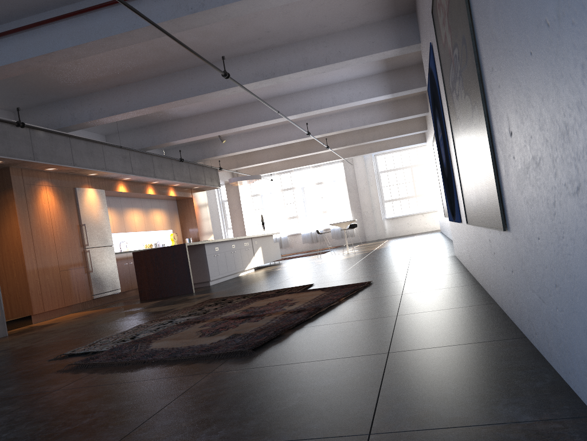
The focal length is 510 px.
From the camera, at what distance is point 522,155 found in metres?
2.11

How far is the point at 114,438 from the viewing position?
7.30 ft

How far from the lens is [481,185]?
348cm

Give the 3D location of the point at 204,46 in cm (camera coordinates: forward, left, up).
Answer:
(811, 176, 295)

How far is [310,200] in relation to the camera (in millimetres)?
23174

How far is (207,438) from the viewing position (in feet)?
6.69

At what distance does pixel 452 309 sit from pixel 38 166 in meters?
8.03

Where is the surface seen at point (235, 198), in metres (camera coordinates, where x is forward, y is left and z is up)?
(20.92, 3.27, 1.34)

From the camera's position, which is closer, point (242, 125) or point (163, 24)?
point (163, 24)

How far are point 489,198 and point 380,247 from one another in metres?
11.9

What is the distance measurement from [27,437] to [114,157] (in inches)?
368

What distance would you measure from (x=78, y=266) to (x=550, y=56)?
397 inches

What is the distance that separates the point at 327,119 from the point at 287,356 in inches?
465

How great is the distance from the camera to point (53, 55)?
6342 millimetres

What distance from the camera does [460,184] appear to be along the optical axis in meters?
4.99

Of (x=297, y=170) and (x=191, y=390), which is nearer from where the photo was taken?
(x=191, y=390)

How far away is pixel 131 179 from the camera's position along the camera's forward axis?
12036mm

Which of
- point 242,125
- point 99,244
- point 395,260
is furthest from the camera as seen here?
point 242,125

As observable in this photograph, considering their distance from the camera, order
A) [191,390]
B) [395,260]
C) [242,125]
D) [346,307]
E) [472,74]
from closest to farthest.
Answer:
[191,390]
[472,74]
[346,307]
[395,260]
[242,125]

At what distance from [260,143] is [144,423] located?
1290 centimetres

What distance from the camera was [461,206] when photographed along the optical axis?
5587 mm

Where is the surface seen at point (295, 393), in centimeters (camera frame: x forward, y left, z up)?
(243, 9, -77)

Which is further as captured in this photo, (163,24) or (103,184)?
(103,184)
